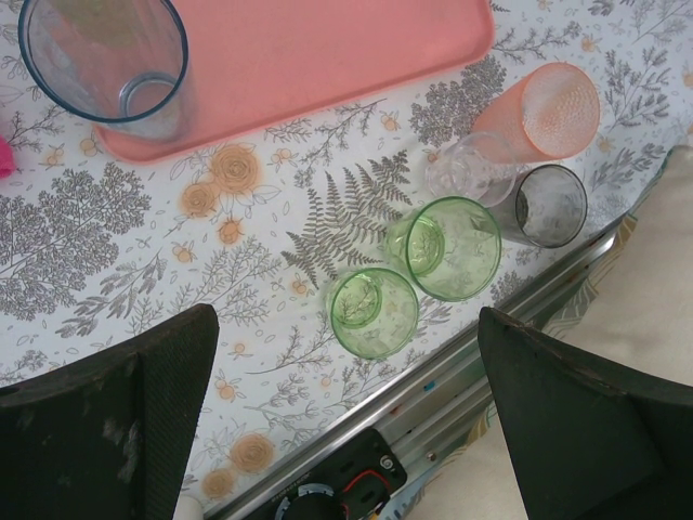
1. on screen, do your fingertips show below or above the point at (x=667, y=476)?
above
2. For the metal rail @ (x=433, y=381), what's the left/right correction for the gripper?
right by 9.3 cm
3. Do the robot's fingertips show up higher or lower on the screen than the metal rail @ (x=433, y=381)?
higher
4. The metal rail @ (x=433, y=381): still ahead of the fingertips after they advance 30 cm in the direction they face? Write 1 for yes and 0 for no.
0
